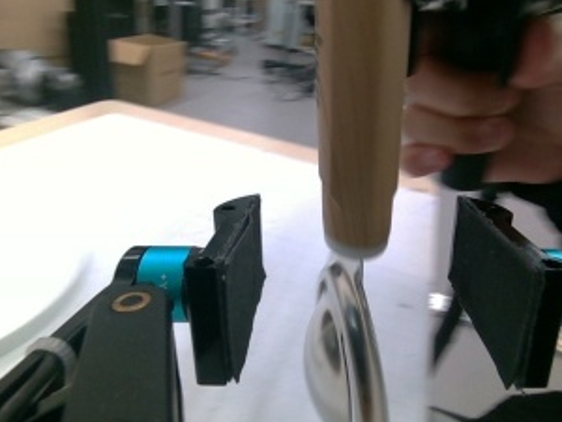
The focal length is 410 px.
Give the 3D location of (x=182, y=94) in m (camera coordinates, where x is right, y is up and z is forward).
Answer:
(-0.697, 0.835, 2.987)

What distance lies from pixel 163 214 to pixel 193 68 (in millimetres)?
3588

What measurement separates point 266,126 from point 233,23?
2277 mm

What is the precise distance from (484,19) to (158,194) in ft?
1.232

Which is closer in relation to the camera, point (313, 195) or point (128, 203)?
point (128, 203)

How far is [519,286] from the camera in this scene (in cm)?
7.3

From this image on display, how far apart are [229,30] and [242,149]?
4216 millimetres

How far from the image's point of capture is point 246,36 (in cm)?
439.0

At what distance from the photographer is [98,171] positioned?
479mm

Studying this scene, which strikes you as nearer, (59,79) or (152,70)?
(59,79)

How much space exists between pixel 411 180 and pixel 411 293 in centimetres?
25.1

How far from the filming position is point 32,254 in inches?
12.98

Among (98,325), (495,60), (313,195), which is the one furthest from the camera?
(313,195)

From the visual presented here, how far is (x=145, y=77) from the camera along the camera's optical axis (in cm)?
252.5

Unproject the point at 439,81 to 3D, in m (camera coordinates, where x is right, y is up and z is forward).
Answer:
(0.061, 0.050, 0.152)

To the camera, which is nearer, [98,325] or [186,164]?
[98,325]

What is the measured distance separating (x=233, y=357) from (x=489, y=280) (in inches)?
2.24

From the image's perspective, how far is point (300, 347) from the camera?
0.285 meters

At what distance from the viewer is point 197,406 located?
0.797ft

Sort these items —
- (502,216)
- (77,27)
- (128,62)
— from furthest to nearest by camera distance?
1. (128,62)
2. (77,27)
3. (502,216)

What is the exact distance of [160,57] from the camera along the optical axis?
2.608 m

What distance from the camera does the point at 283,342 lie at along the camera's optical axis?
0.289 m

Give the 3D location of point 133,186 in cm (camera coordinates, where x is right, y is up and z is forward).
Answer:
(-15.9, 2.7, 46.0)
